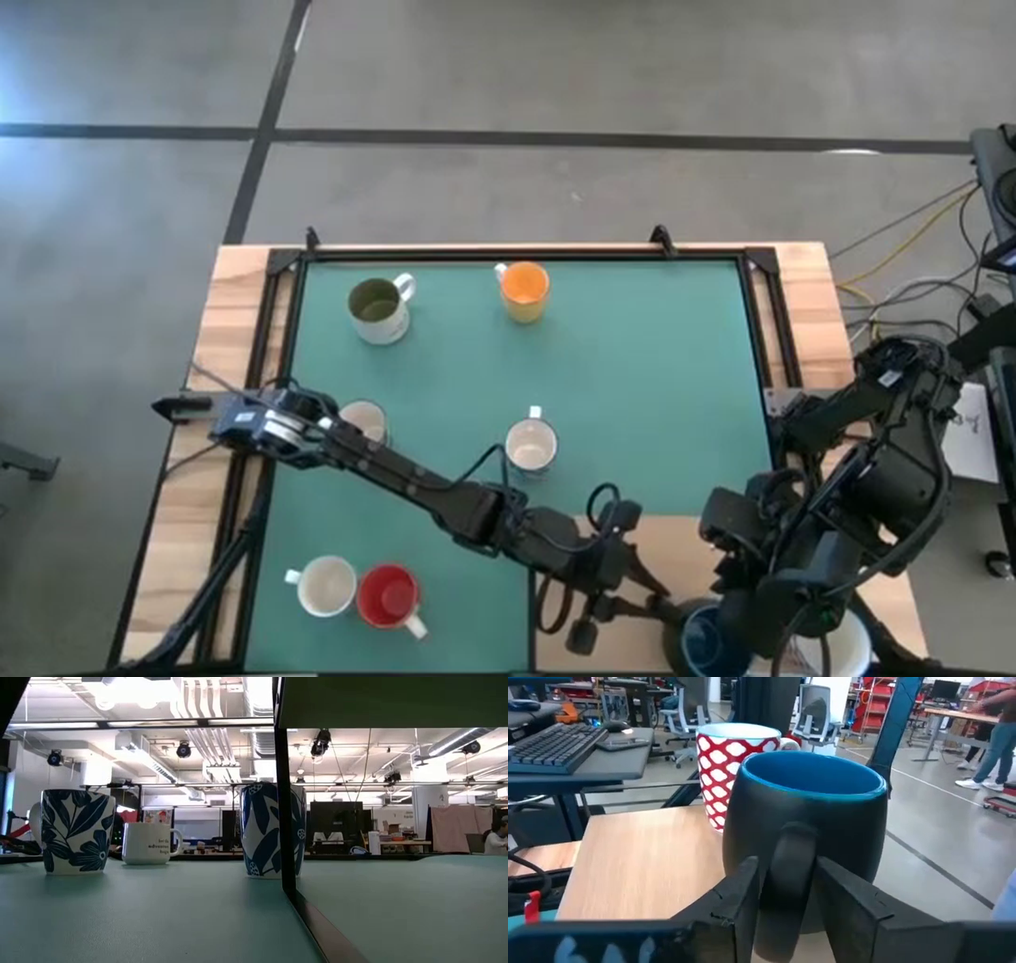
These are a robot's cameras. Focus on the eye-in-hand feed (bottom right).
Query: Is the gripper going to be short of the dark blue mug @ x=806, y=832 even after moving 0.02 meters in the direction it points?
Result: Nope.
